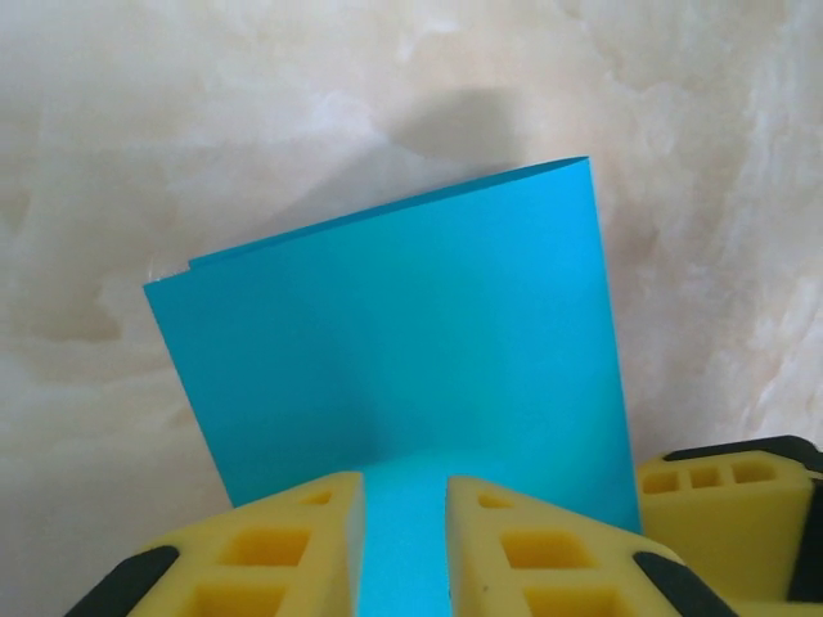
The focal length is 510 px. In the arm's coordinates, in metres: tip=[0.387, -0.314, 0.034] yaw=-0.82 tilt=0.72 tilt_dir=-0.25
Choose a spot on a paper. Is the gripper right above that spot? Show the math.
Paper: pixel (416, 341)
Where the gripper would land: (397, 491)
Offset right in the image: about 0.000 m
Offset up in the image: about 0.030 m
Image right, in the arm's axes = (cos(yaw), sin(yaw)) = (cos(-0.82), sin(-0.82)) = (0.682, -0.731)
Image up, in the arm's axes = (-sin(yaw), cos(yaw)) = (0.731, 0.682)
Move = offset right * image right + offset up * image up = 0.000 * (0.682, -0.731) + 0.030 * (0.731, 0.682) = (0.022, 0.020) m
New position = tip + move = (0.387, -0.314) + (0.022, 0.020) = (0.409, -0.294) m
Distance to move = sqrt(0.022^2 + 0.020^2) = 0.030 m
Lined up (within 0.02 m)? 0.030 >= 0.02, so no
